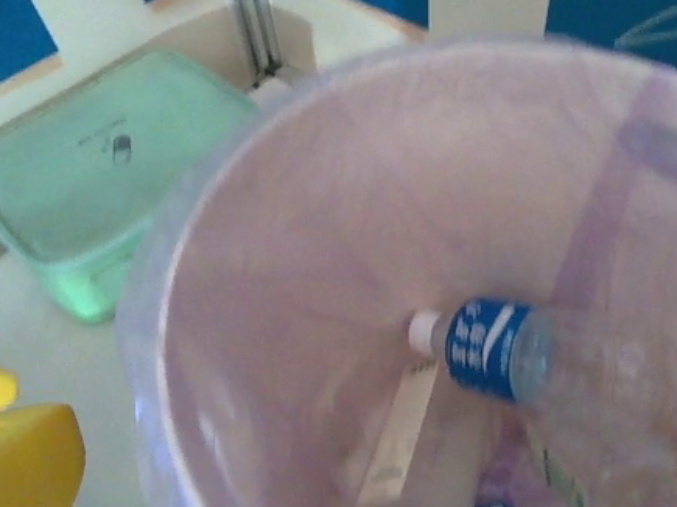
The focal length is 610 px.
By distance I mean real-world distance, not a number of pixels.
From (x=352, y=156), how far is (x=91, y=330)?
0.374 meters

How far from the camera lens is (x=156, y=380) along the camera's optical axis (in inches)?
7.76

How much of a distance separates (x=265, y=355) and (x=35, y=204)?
350 millimetres

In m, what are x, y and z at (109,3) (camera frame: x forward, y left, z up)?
(0.647, 0.242, 0.266)

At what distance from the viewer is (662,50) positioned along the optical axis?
0.425m

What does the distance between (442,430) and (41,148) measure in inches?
18.43

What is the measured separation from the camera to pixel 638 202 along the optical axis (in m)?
0.310

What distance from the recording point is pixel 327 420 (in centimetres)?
42.7

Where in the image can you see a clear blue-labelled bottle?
(501, 350)

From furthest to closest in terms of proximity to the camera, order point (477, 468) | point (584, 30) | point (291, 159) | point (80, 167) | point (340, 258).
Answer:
point (80, 167) → point (584, 30) → point (477, 468) → point (340, 258) → point (291, 159)

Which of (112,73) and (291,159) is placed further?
(112,73)

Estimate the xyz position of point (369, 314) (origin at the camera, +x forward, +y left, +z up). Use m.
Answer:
(0.405, -0.021, -0.040)

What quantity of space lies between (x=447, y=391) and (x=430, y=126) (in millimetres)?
185

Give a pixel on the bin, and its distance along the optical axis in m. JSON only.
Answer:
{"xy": [192, 268], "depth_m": 0.237}

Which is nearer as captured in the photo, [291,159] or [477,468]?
[291,159]

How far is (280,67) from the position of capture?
820 mm

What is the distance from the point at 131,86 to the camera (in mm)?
652

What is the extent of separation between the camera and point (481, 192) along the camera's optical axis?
1.167 ft

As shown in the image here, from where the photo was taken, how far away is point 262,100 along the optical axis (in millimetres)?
778
